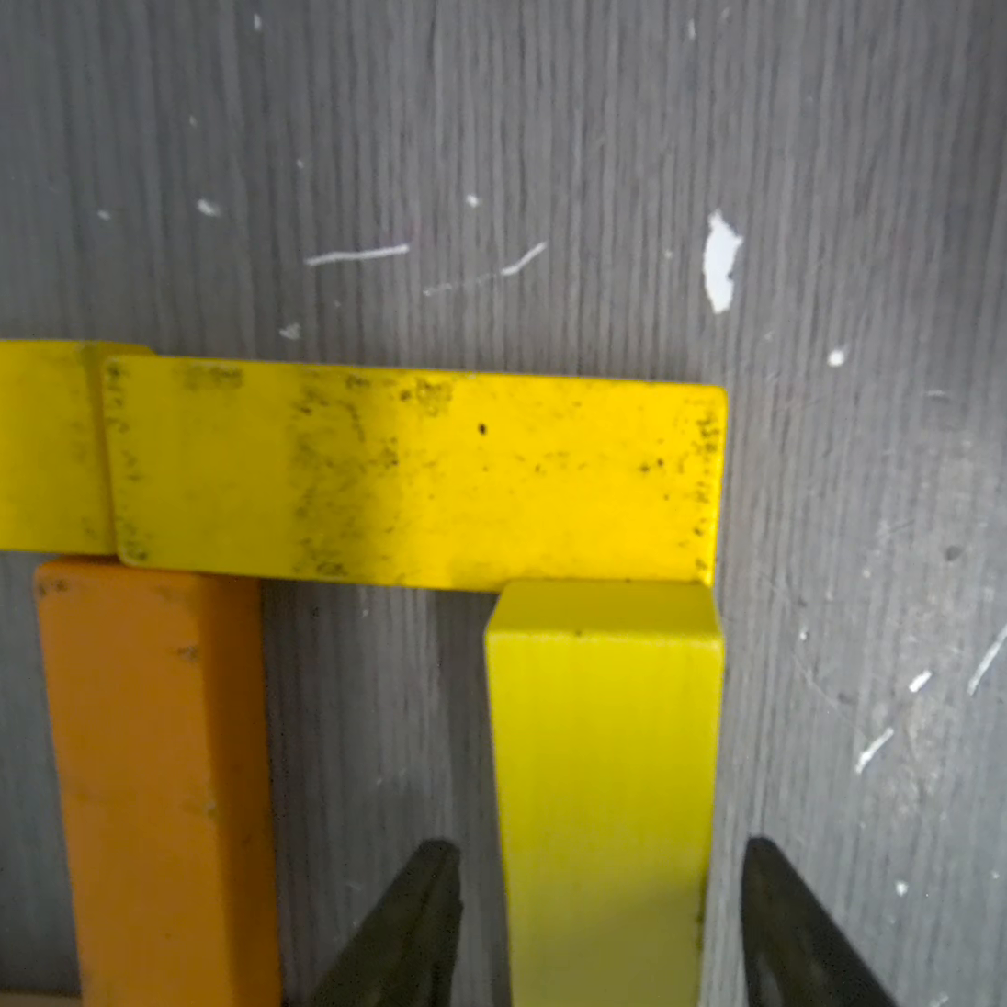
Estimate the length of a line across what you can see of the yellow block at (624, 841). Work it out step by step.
Actual size ≈ 2.7 cm
Edge pixels: (501, 841), (710, 841)
Size in the image = 710 − 501 = 209 px
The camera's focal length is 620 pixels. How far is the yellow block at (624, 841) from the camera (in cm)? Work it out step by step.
Depth = focal length × actual size / size in the image = 620 × 2.7 / 209 = 8.0 cm
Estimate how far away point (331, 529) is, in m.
0.089
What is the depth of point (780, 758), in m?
0.106
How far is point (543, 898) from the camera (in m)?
0.083
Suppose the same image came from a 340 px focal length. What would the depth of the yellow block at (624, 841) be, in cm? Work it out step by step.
Depth = focal length × actual size / size in the image = 340 × 2.7 / 209 = 4.4 cm
